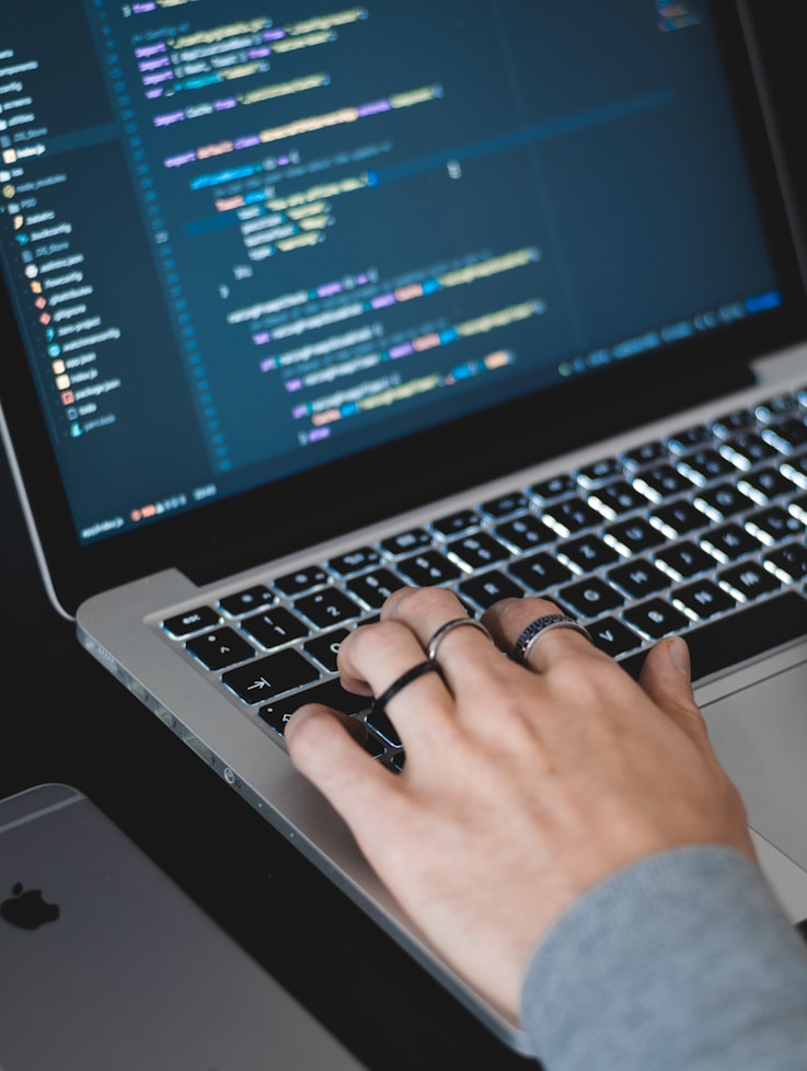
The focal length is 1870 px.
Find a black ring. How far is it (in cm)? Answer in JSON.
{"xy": [405, 681], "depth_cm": 43.2}
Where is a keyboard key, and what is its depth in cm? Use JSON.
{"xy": [312, 695], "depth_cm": 48.1}
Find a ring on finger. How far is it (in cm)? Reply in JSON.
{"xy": [541, 630], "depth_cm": 45.3}
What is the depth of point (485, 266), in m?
0.583
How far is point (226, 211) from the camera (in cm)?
54.2
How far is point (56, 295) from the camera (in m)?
0.520
